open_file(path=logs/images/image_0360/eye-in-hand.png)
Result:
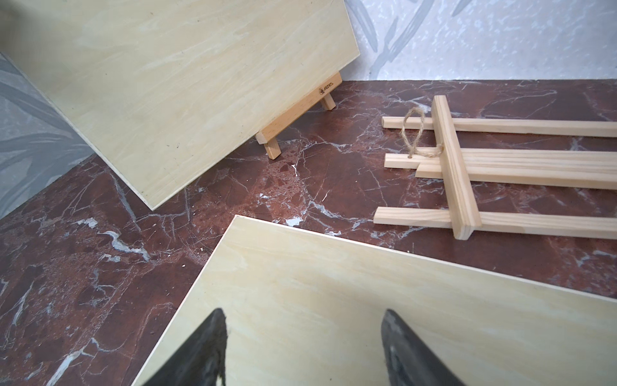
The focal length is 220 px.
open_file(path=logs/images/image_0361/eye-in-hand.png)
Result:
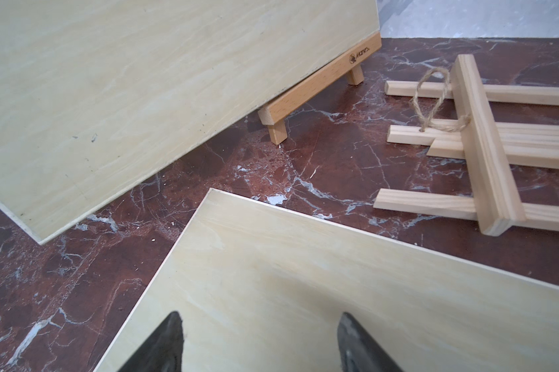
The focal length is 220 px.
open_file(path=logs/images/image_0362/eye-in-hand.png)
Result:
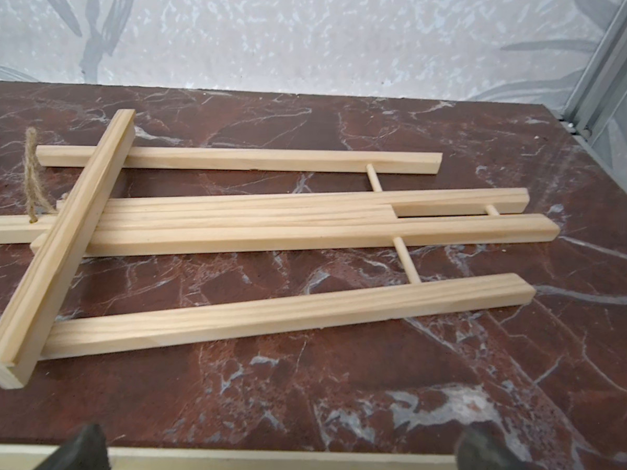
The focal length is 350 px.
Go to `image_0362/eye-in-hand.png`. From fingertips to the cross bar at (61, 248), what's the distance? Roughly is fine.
158 mm
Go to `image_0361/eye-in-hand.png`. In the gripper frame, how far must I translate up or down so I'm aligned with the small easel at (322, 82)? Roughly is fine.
Up by 80 mm
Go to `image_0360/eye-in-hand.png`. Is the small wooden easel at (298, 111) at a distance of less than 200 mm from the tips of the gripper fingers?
No
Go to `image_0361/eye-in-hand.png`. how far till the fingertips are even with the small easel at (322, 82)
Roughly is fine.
231 mm
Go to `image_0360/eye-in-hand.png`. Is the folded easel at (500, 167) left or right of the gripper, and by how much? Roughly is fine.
Right by 227 mm
